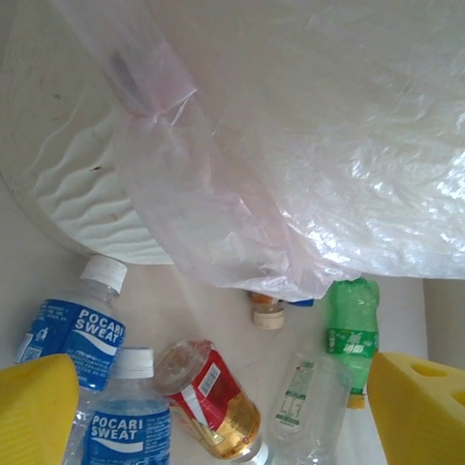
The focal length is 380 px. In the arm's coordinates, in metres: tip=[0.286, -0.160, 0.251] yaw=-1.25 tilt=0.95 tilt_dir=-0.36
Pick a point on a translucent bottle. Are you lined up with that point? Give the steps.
Translucent bottle: pixel (74, 324)
Where the gripper would land if it went straight down: (0, 343)
Gap right in the picture ≈ 0.028 m
Gap up in the picture ≈ 0.013 m
Picture right, in the arm's axes = (cos(yaw), sin(yaw)) = (cos(-1.25), sin(-1.25)) = (0.315, -0.949)
Picture up, in the arm's axes = (-sin(yaw), cos(yaw)) = (0.949, 0.315)
Move = gap right * picture right + gap up * picture up = 0.028 * (0.315, -0.949) + 0.013 * (0.949, 0.315) = (0.021, -0.022) m
New position = tip + move = (0.286, -0.160) + (0.021, -0.022) = (0.307, -0.182) m
Length of the move = sqrt(0.021^2 + (-0.022)^2) = 0.030 m
Lined up (within 0.02 m)? 0.030 >= 0.02, so no
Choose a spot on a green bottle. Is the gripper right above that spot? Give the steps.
Green bottle: pixel (352, 299)
Where the gripper would land if it went straight down: (0, 343)
Gap right in the picture ≈ 0.391 m
Gap up in the picture ≈ 0.040 m
Picture right, in the arm's axes = (cos(yaw), sin(yaw)) = (cos(-1.25), sin(-1.25)) = (0.315, -0.949)
Picture up, in the arm's axes = (-sin(yaw), cos(yaw)) = (0.949, 0.315)
Move = gap right * picture right + gap up * picture up = 0.391 * (0.315, -0.949) + 0.040 * (0.949, 0.315) = (0.161, -0.358) m
New position = tip + move = (0.286, -0.160) + (0.161, -0.358) = (0.447, -0.518) m
Length of the move = sqrt(0.161^2 + (-0.358)^2) = 0.393 m
Lined up (within 0.02 m)? 0.393 >= 0.02, so no
